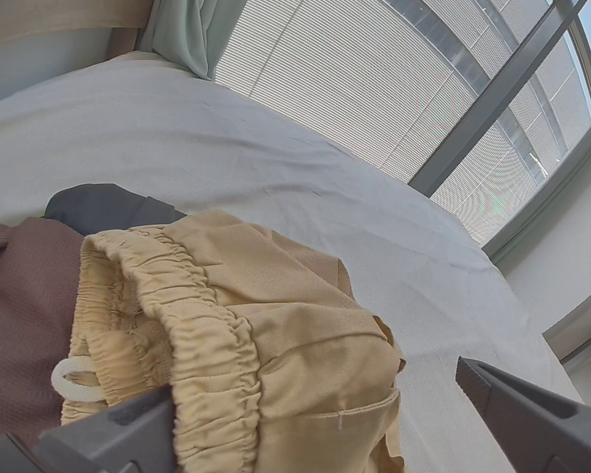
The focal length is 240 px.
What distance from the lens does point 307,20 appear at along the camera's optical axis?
0.832 metres

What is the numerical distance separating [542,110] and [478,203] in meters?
0.824

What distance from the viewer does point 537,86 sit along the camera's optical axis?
34.84 inches

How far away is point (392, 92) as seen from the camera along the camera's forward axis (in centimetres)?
105.0

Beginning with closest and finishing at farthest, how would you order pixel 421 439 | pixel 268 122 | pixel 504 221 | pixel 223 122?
pixel 421 439 → pixel 223 122 → pixel 268 122 → pixel 504 221

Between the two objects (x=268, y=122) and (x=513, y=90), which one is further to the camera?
(x=513, y=90)

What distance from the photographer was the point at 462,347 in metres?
0.366

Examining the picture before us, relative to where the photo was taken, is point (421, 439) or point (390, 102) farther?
point (390, 102)

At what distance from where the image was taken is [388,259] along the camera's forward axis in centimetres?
48.4

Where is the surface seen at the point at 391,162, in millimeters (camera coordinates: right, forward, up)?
(550, 1319, 441)

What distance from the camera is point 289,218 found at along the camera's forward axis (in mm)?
410

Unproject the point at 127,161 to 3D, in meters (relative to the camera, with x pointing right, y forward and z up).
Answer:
(-0.238, 0.307, 0.105)

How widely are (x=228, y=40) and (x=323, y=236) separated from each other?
888 millimetres

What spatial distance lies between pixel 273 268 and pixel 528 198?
7.397 feet

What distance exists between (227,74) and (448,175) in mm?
1301

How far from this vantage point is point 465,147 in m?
1.134

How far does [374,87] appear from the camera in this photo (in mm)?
1029

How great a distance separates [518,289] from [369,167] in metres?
1.694

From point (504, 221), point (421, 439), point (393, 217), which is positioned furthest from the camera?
point (504, 221)

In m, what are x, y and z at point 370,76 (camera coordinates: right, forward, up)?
(0.328, 0.996, 0.767)

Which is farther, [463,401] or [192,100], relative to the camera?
[192,100]

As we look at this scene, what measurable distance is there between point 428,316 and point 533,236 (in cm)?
197.6

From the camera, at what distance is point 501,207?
4.823ft
